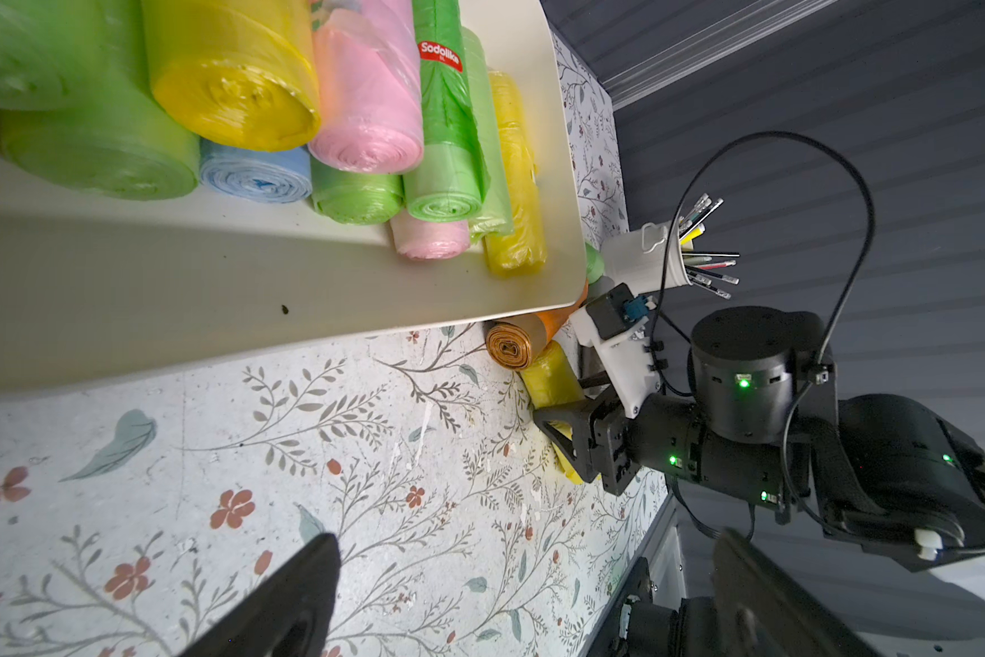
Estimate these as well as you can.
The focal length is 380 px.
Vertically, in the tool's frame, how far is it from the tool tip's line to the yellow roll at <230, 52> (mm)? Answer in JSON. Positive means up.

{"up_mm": 109}

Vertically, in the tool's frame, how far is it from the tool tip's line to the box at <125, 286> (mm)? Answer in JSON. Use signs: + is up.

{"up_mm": 37}

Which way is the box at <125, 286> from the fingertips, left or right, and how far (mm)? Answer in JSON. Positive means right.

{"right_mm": -158}

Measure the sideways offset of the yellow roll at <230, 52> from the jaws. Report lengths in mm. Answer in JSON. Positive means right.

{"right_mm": -91}

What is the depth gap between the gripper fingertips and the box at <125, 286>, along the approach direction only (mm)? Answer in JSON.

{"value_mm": 80}

